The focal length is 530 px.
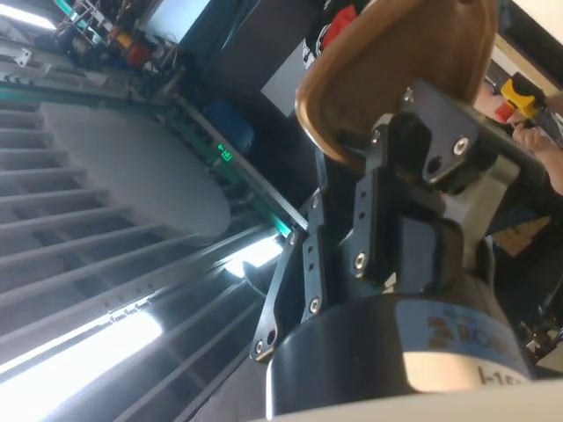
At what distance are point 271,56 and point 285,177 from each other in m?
1.10

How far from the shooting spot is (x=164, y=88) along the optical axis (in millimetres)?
4757

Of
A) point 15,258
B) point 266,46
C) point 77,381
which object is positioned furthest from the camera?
point 266,46

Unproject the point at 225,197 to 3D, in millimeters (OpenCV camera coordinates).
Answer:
(-508, -203, 4664)

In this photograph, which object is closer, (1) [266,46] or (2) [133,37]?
(2) [133,37]

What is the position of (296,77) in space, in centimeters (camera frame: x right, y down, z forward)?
(11.7, -127.4, 477.6)

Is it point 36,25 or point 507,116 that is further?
point 36,25

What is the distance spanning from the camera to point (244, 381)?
3.21 m

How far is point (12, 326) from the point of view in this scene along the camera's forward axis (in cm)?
251.1

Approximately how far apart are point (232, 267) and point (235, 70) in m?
1.92

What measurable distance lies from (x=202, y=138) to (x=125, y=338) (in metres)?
2.55

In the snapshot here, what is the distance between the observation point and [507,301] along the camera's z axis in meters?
3.58

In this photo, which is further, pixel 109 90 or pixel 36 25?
pixel 109 90

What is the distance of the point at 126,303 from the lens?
296.3cm

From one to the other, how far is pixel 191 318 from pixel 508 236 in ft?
6.71

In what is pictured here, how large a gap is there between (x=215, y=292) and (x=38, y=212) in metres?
1.24

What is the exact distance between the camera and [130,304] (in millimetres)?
2997

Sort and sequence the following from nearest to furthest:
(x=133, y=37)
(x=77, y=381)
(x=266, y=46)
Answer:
(x=77, y=381), (x=133, y=37), (x=266, y=46)

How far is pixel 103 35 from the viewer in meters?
4.13

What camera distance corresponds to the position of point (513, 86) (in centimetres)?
126.2

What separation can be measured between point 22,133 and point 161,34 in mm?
1587

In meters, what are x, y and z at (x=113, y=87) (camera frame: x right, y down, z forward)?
(-1.389, -1.085, 4.384)

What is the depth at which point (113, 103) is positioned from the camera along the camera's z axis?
4401mm
